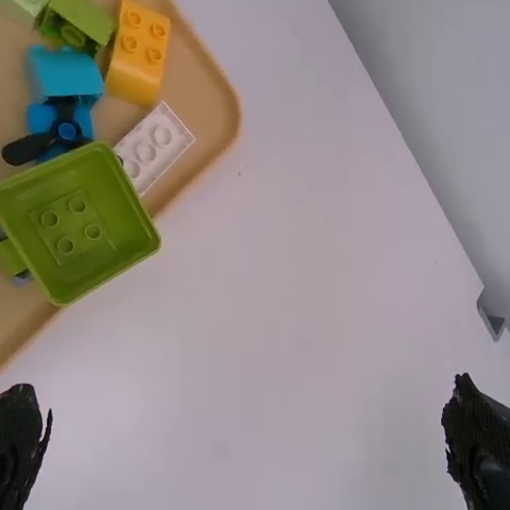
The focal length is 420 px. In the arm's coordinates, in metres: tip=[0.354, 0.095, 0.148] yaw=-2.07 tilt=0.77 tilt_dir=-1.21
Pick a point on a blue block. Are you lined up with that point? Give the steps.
Blue block: pixel (63, 75)
Going straight down, the gripper lands at: (77, 342)
Error right in the picture ≈ -0.019 m
Error up in the picture ≈ 0.144 m
Picture right, in the arm's axes = (cos(yaw), sin(yaw)) = (cos(-2.07), sin(-2.07)) = (-0.479, -0.878)
Picture up, in the arm's axes = (-sin(yaw), cos(yaw)) = (0.878, -0.479)
Move = error right × picture right + error up × picture up = -0.019 × (-0.479, -0.878) + 0.144 × (0.878, -0.479) = (0.136, -0.052) m
Goal = tip + move = (0.354, 0.095) + (0.136, -0.052) = (0.490, 0.043) m
Distance to move = √(0.136² + (-0.052)²) = 0.146 m
Lined up (within 0.02 m)? 0.146 ≥ 0.02, so no
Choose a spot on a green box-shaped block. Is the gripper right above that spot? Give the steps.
Green box-shaped block: pixel (75, 222)
Going straight down, the gripper lands at: (77, 342)
Error right in the picture ≈ -0.008 m
Error up in the picture ≈ 0.067 m
Picture right, in the arm's axes = (cos(yaw), sin(yaw)) = (cos(-2.07), sin(-2.07)) = (-0.479, -0.878)
Picture up, in the arm's axes = (-sin(yaw), cos(yaw)) = (0.878, -0.479)
Move = error right × picture right + error up × picture up = -0.008 × (-0.479, -0.878) + 0.067 × (0.878, -0.479) = (0.063, -0.025) m
Goal = tip + move = (0.354, 0.095) + (0.063, -0.025) = (0.417, 0.070) m
Distance to move = √(0.063² + (-0.025)²) = 0.068 m
Lined up (within 0.02 m)? 0.068 ≥ 0.02, so no
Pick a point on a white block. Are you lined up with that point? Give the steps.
White block: pixel (155, 148)
Going straight down, the gripper lands at: (77, 342)
Error right in the picture ≈ 0.041 m
Error up in the picture ≈ 0.121 m
Picture right, in the arm's axes = (cos(yaw), sin(yaw)) = (cos(-2.07), sin(-2.07)) = (-0.479, -0.878)
Picture up, in the arm's axes = (-sin(yaw), cos(yaw)) = (0.878, -0.479)
Move = error right × picture right + error up × picture up = 0.041 × (-0.479, -0.878) + 0.121 × (0.878, -0.479) = (0.087, -0.094) m
Goal = tip + move = (0.354, 0.095) + (0.087, -0.094) = (0.441, 0.001) m
Distance to move = √(0.087² + (-0.094)²) = 0.128 m
Lined up (within 0.02 m)? 0.128 ≥ 0.02, so no
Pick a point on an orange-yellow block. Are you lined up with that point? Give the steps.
Orange-yellow block: pixel (139, 51)
Going straight down, the gripper lands at: (77, 342)
Error right in the picture ≈ 0.025 m
Error up in the picture ≈ 0.176 m
Picture right, in the arm's axes = (cos(yaw), sin(yaw)) = (cos(-2.07), sin(-2.07)) = (-0.479, -0.878)
Picture up, in the arm's axes = (-sin(yaw), cos(yaw)) = (0.878, -0.479)
Move = error right × picture right + error up × picture up = 0.025 × (-0.479, -0.878) + 0.176 × (0.878, -0.479) = (0.143, -0.106) m
Goal = tip + move = (0.354, 0.095) + (0.143, -0.106) = (0.497, -0.011) m
Distance to move = √(0.143² + (-0.106)²) = 0.178 m
Lined up (within 0.02 m)? 0.178 ≥ 0.02, so no
